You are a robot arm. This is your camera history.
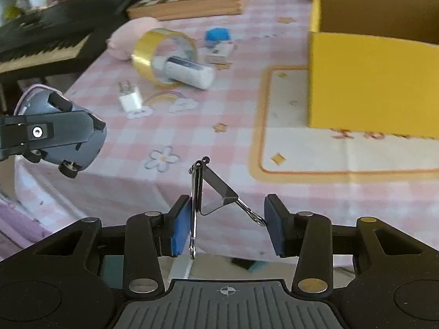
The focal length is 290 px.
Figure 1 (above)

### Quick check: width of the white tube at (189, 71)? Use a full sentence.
The real-world width of the white tube at (189, 71) is close to 1.4 in.

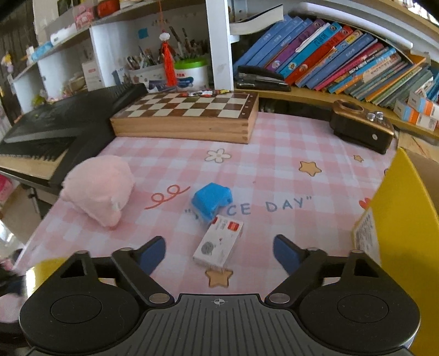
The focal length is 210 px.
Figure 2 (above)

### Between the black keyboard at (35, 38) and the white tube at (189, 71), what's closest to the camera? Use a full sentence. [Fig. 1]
Of the black keyboard at (35, 38) and the white tube at (189, 71), nearest the camera position is the white tube.

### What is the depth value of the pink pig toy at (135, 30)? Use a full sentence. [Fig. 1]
The z-distance from the camera to the pink pig toy at (135, 30) is 18.4 in.

